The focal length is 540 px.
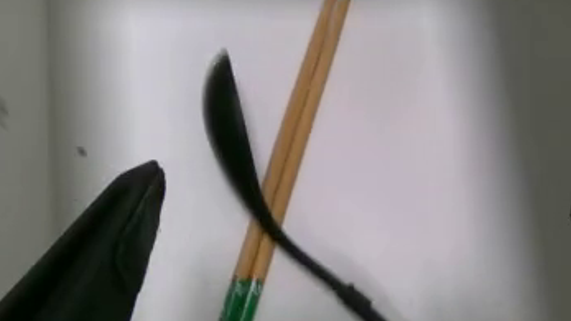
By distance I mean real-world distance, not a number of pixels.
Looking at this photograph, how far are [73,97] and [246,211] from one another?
0.314ft

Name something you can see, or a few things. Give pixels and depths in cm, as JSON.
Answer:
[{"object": "black spoon", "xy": [227, 111], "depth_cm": 26.1}]

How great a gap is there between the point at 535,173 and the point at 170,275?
186mm

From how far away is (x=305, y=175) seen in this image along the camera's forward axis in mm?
260

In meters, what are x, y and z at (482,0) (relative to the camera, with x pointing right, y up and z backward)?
(0.105, 0.085, -0.281)

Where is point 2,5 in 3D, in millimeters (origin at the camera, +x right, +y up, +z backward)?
(-109, 60, -221)

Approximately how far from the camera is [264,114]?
0.871 feet

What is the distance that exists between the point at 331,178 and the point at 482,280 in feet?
0.294

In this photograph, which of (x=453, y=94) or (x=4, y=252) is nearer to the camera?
(x=4, y=252)

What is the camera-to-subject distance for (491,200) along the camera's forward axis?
0.858ft

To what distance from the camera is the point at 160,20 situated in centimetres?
27.4

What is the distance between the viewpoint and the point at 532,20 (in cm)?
27.8

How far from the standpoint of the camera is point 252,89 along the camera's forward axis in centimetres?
26.8

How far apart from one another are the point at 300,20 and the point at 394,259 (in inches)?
5.06

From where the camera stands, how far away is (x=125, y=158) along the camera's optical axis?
256 millimetres

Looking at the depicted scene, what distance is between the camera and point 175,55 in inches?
10.62
